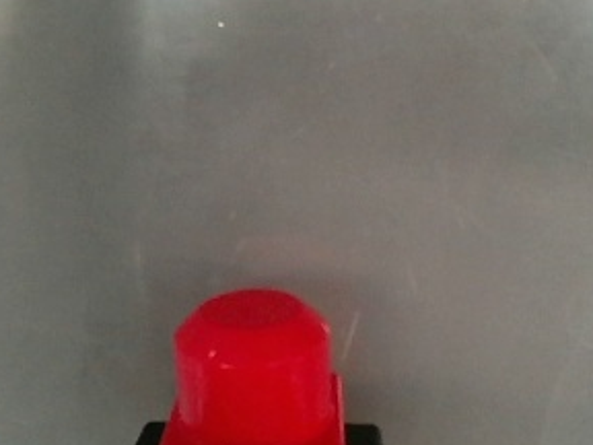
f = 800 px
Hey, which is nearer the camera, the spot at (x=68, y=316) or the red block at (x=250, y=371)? The red block at (x=250, y=371)
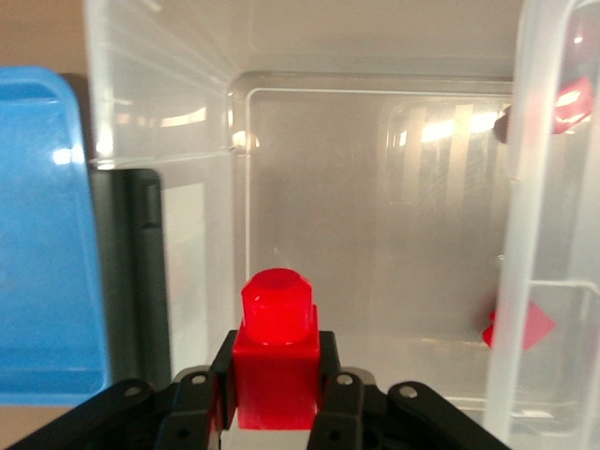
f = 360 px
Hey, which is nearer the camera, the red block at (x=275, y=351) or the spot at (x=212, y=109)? The red block at (x=275, y=351)
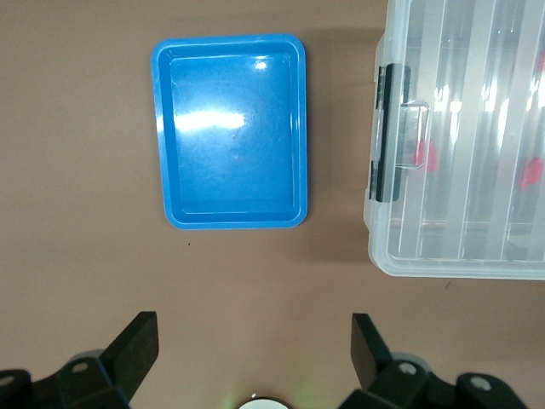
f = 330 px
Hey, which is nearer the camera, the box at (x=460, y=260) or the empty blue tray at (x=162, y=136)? The box
